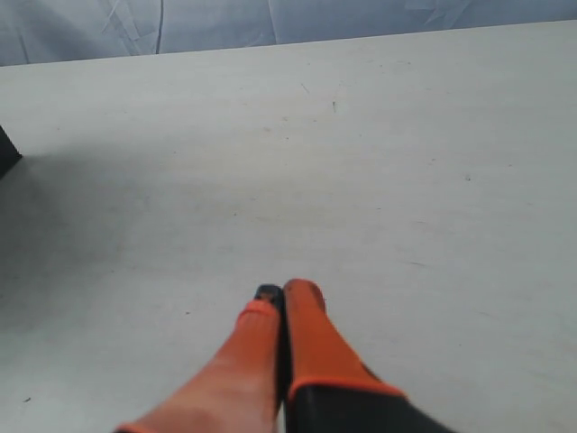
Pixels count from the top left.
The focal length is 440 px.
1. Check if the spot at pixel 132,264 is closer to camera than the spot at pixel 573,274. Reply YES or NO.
NO.
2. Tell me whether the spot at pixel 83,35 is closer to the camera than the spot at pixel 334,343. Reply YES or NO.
NO.
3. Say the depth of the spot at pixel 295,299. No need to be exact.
Around 0.10 meters.
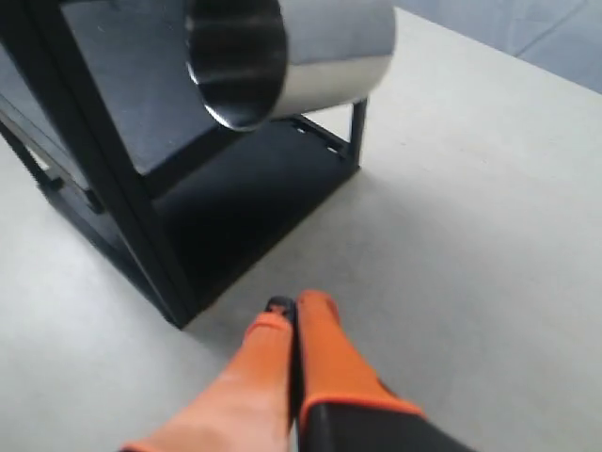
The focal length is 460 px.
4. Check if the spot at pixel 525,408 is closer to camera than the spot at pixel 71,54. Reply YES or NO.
NO.
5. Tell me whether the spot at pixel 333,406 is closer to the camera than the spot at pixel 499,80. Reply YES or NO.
YES.
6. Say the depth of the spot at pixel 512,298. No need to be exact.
Around 0.38 meters.
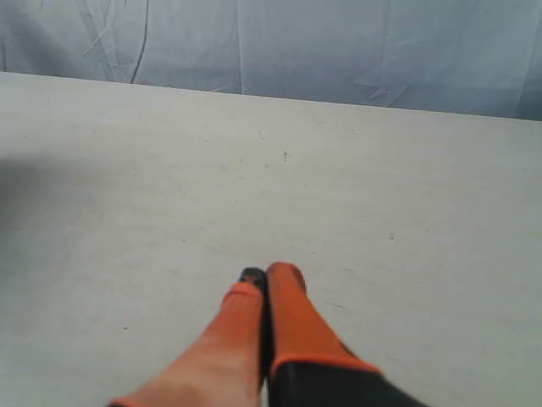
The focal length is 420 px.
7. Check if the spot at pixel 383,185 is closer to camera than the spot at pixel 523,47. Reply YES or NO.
YES.
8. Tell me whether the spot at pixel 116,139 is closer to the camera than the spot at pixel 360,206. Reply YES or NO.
NO.
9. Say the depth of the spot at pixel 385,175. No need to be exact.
Around 0.50 meters.
